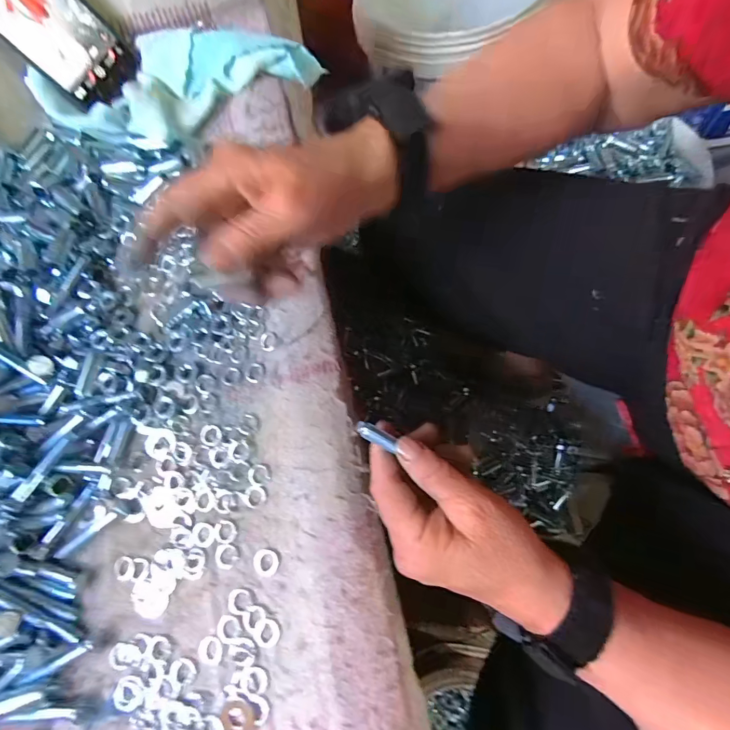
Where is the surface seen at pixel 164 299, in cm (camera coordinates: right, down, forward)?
(-16.2, -5.3, 32.0)

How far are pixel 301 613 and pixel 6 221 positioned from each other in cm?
38.4

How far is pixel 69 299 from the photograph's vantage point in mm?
314

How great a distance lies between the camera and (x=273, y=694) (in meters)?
0.225

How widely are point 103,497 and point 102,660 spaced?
98 mm

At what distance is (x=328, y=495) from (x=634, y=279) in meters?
0.404

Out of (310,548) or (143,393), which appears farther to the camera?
(143,393)

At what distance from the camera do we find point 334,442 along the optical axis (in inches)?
10.32

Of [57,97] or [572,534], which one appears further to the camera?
[572,534]

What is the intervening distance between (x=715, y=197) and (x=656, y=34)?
9.09 inches

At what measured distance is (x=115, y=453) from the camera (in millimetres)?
285

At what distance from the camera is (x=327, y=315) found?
296 mm

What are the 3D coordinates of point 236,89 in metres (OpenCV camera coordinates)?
(-0.119, -0.254, 0.364)

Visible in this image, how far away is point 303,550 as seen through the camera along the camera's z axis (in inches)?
9.63

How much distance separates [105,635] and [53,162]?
38.6cm

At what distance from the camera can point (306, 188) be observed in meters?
0.205

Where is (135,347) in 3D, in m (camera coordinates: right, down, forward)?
(-0.178, -0.014, 0.306)

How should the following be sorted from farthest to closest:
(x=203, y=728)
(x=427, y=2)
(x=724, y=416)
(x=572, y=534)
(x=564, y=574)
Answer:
(x=427, y=2) → (x=572, y=534) → (x=724, y=416) → (x=203, y=728) → (x=564, y=574)

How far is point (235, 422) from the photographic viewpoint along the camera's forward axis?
0.920 ft

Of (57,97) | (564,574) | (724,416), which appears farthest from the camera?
(57,97)

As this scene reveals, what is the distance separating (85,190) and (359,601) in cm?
38.5

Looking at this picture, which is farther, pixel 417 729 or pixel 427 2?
pixel 427 2

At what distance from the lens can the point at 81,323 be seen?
308mm
